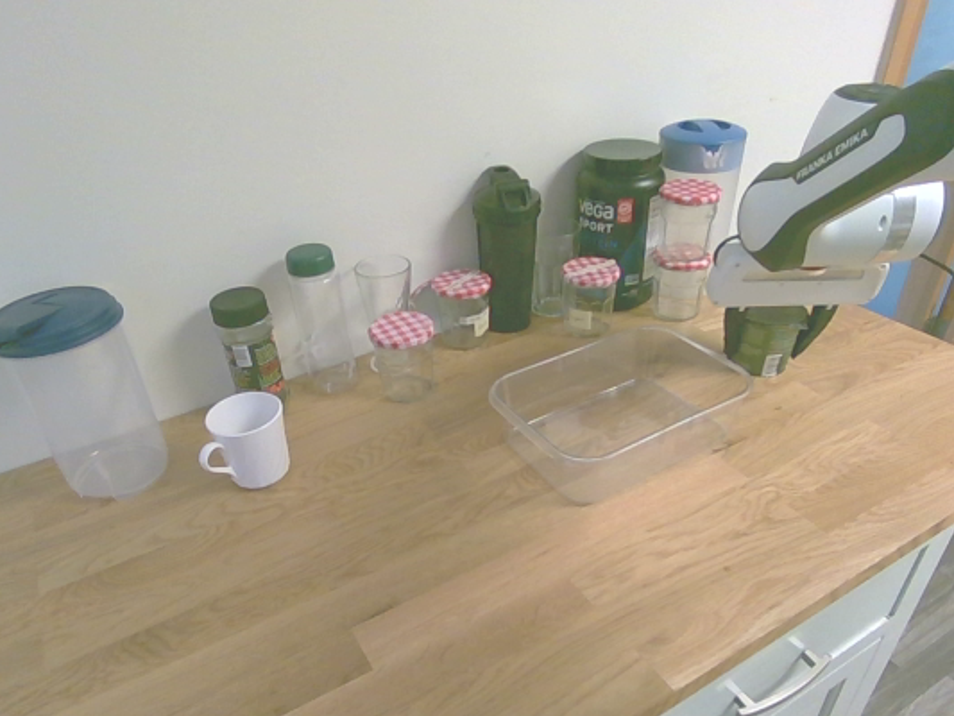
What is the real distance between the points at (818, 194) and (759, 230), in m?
0.073
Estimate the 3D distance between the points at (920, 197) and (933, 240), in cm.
4.4
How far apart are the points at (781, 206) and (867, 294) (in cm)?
29.1
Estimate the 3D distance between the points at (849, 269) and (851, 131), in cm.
31.0
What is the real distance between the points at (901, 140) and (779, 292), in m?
0.346
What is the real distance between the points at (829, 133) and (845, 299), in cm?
23.1
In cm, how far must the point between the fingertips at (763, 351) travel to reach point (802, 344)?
4.8
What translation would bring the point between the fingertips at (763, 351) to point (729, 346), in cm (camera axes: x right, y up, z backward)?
-5.2, 0.5, 1.6
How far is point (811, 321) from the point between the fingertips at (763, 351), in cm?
7.2
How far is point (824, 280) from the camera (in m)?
0.812
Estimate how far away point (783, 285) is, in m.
0.819
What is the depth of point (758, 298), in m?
0.834
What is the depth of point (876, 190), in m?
0.528
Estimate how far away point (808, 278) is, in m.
0.813
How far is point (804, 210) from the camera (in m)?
0.590
